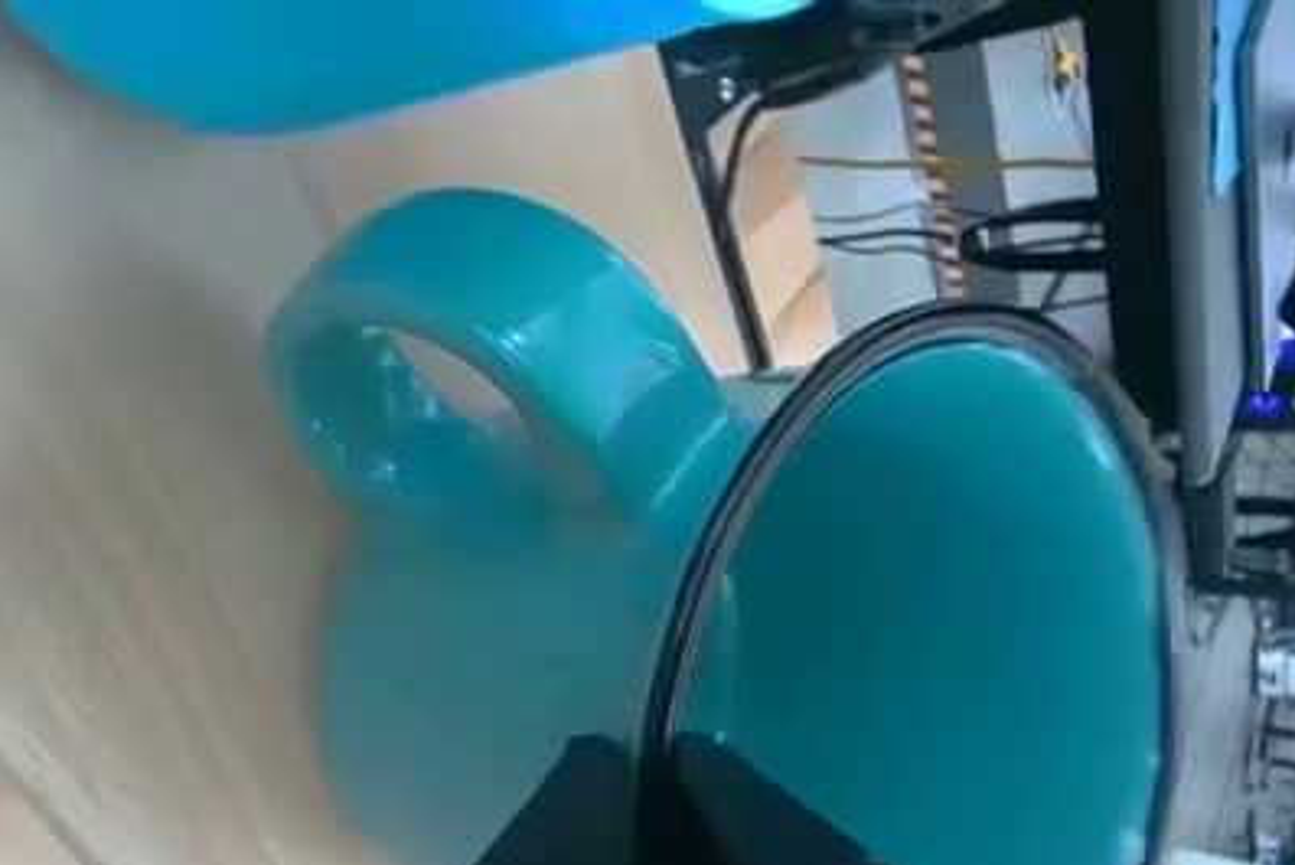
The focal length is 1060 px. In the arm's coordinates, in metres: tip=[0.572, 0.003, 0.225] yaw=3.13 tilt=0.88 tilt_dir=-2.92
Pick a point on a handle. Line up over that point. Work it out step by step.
Handle: at (471, 272)
Spot straight below the gripper: (172, 647)
Offset right in the image ≈ 0.004 m
Offset up in the image ≈ 0.052 m
Image right, in the arm's axes = (cos(yaw), sin(yaw)) = (cos(3.13), sin(3.13)) = (-1.000, 0.012)
Image up, in the arm's axes = (-sin(yaw), cos(yaw)) = (-0.012, -1.000)
Move = offset right × image right + offset up × image up = 0.004 × (-1.000, 0.012) + 0.052 × (-0.012, -1.000) = (-0.005, -0.052) m
Target = tip + move = (0.572, 0.003) + (-0.005, -0.052) = (0.567, -0.049) m
Length of the move = √((-0.005)² + (-0.052)²) = 0.052 m
Lined up to begin with (within 0.02 m)? 0.052 ≥ 0.02, so no
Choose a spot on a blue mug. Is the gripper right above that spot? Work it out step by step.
Blue mug: at (934, 651)
Spot straight below the gripper: (172, 647)
Offset right in the image ≈ 0.080 m
Offset up in the image ≈ -0.001 m
Image right, in the arm's axes = (cos(yaw), sin(yaw)) = (cos(3.13), sin(3.13)) = (-1.000, 0.012)
Image up, in the arm's axes = (-sin(yaw), cos(yaw)) = (-0.012, -1.000)
Move = offset right × image right + offset up × image up = 0.080 × (-1.000, 0.012) + (-0.001) × (-0.012, -1.000) = (-0.080, 0.002) m
Target = tip + move = (0.572, 0.003) + (-0.080, 0.002) = (0.492, 0.005) m
Length of the move = √((-0.080)² + 0.002²) = 0.080 m
Lined up (within 0.02 m)? 0.080 ≥ 0.02, so no
